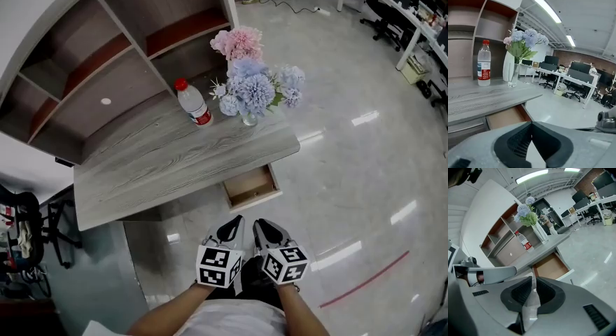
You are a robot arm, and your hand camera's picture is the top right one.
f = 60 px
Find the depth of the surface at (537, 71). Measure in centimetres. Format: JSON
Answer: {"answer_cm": 381.9}
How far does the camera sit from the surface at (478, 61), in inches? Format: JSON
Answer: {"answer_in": 9.5}
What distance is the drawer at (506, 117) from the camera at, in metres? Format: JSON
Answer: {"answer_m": 0.289}
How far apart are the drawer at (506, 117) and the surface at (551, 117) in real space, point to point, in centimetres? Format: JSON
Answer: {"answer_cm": 106.3}
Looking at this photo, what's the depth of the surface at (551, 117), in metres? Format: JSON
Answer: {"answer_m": 1.107}
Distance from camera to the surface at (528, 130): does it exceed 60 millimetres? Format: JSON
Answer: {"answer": true}
